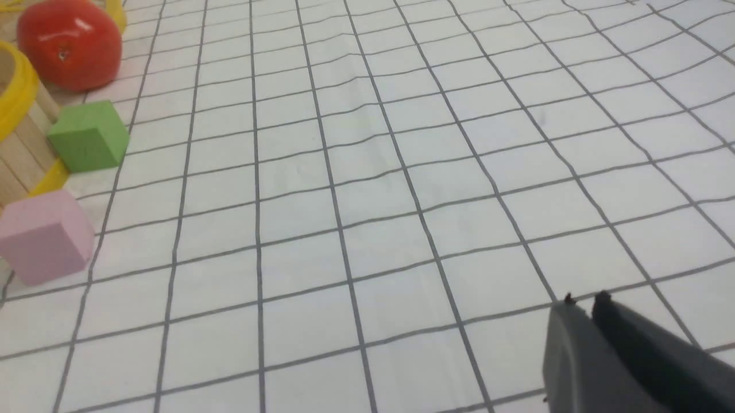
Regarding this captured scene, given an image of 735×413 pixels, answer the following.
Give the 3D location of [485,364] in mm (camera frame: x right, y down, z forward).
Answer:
(48, 66, 233)

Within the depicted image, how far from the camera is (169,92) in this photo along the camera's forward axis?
439 mm

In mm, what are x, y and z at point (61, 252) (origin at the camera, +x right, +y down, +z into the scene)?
(-176, 20, 291)

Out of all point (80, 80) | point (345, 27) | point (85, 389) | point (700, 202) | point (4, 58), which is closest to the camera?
point (85, 389)

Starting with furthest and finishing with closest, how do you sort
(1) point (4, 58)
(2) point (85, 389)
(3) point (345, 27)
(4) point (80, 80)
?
(3) point (345, 27) > (4) point (80, 80) > (1) point (4, 58) > (2) point (85, 389)

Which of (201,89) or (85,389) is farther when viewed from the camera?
(201,89)

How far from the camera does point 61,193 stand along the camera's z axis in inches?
11.83

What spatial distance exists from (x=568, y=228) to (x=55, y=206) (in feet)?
0.93

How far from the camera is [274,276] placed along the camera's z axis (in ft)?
0.93

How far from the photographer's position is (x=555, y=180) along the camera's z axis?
31.1 cm

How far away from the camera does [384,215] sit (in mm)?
307

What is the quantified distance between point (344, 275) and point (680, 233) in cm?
17.7

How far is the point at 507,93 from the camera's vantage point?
38.1 cm

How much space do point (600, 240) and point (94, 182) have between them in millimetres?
328

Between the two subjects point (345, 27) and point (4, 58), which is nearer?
point (4, 58)

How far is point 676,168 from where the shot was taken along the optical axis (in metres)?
0.31

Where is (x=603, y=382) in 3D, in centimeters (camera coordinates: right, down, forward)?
(3.3, 2.5, 7.7)

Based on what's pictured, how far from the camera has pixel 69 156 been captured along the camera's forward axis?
36.2 cm

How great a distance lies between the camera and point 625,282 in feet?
0.84

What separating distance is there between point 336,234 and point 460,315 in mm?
88

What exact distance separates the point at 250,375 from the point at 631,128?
10.80 inches

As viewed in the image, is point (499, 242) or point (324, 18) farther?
point (324, 18)

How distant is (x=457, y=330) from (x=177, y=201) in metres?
0.20
